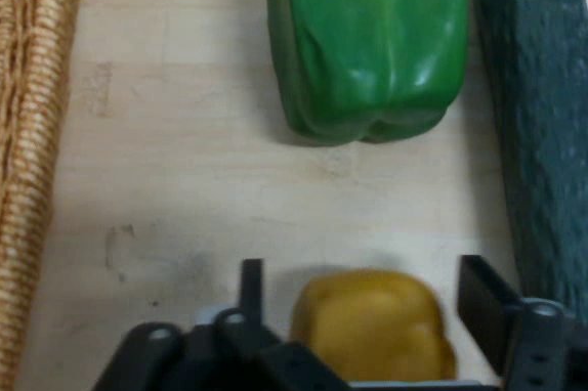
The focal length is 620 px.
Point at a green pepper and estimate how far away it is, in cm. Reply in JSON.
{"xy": [373, 53], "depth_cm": 20.4}
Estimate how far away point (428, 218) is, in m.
0.245
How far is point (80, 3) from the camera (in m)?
0.268
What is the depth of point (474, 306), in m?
0.167
